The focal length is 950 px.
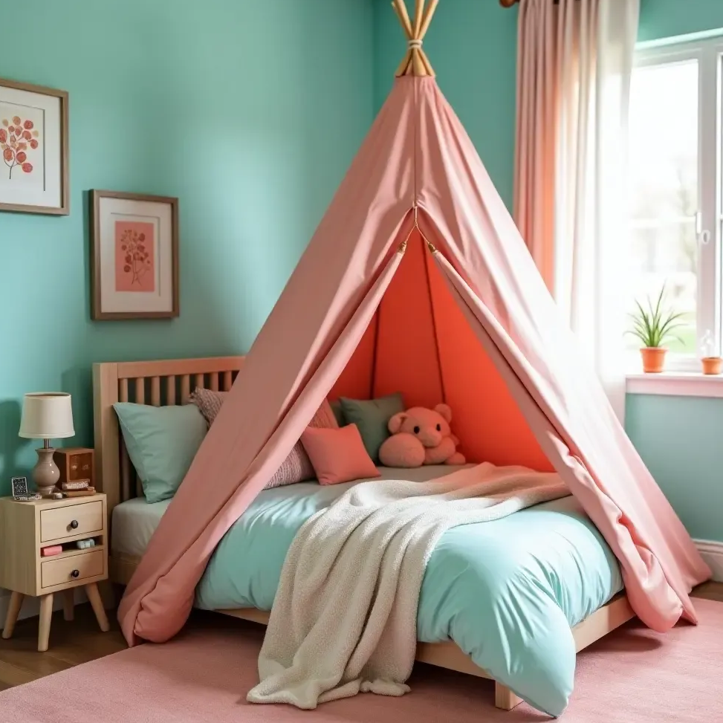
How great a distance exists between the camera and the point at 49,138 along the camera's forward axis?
366 centimetres

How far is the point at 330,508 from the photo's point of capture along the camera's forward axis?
3.28 metres

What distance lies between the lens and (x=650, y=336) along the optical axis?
4.35m

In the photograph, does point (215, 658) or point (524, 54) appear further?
point (524, 54)

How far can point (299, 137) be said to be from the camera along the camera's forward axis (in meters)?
4.81

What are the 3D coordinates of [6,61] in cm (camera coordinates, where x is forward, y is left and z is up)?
(353, 131, 111)

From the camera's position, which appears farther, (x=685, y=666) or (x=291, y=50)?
(x=291, y=50)

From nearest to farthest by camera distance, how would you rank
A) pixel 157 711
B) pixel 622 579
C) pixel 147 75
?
pixel 157 711, pixel 622 579, pixel 147 75

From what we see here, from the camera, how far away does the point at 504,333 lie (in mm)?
3281

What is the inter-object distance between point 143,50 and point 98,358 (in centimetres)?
132

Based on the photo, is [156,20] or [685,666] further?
[156,20]

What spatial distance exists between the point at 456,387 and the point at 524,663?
193 centimetres

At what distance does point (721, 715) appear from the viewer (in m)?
2.71

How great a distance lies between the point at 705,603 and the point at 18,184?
123 inches

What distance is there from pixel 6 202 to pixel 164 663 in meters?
1.75

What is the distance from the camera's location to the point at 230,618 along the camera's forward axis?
370 centimetres

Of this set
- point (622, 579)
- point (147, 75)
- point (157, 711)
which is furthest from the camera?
point (147, 75)

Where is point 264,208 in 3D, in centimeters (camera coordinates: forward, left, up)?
(464, 47, 74)

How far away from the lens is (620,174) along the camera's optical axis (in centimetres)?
429

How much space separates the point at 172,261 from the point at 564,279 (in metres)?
1.79

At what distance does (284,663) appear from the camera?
9.98 feet

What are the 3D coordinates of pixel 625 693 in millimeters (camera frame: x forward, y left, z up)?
(2878, -798, -1005)

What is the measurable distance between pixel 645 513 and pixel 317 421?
1395 mm
